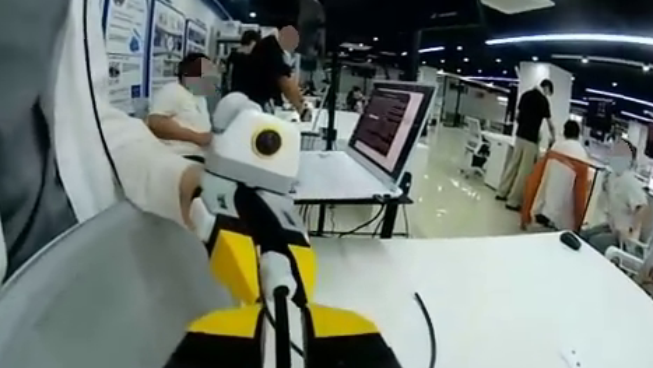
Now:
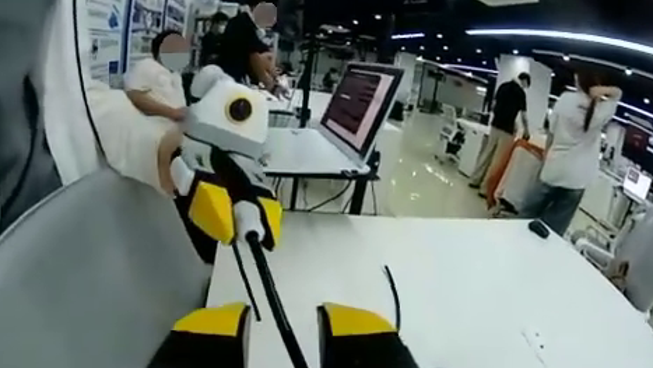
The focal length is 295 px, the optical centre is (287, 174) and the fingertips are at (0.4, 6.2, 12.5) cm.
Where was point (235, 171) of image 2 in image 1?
[263, 211]
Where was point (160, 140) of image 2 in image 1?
[181, 175]
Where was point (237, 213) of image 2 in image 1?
[263, 266]
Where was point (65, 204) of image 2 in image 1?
[81, 242]
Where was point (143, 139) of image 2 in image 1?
[163, 172]
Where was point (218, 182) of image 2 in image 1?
[242, 229]
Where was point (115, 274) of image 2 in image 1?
[136, 315]
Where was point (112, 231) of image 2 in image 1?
[132, 269]
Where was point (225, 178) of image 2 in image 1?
[251, 223]
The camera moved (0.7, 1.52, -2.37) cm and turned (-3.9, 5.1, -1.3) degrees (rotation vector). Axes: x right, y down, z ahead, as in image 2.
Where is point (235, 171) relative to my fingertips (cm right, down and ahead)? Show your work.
Same point in image 1: (263, 211)
Lens distortion: small
Without the rotation = (263, 211) rotated by (3.9, -5.1, 1.3) degrees = (236, 190)
Disparity in y = 190 - 171 = 19 px
Pixels from centre = 190 - 174 = 16 px
Depth = (focal length · move down - pixels from centre · move ahead) / disparity = (295 · 1.52 - 16 · (-2.37)) / 19 = (448.4 - (-37.92)) / 19 = 486.32 / 19 = 25.6 cm
Right of the camera = (x - centre x) · depth / focal length = (235 - 287) · 25.6 / 295 = -4.5 cm
Down from the camera = (y - centre y) · depth / focal length = (171 - 174) · 25.6 / 295 = -0.3 cm
Offset = (right, down, depth) - fingertips = (-4.5, -0.3, 25.6) - (0.4, 6.2, 12.5) = (-4.9, -6.5, 13.1) cm
Between the fingers? no
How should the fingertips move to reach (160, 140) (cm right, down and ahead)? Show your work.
Same point in image 1: (181, 175)
Lens distortion: too large to triangulate
Estimated depth ≈ 30.6 cm
Right of the camera ≈ -14.2 cm
Down from the camera ≈ -3.8 cm
Offset = (right, down, depth) - fingertips = (-14.2, -3.8, 30.6) - (0.4, 6.2, 12.5) = (-14.6, -10.0, 18.1) cm
Between the fingers? no
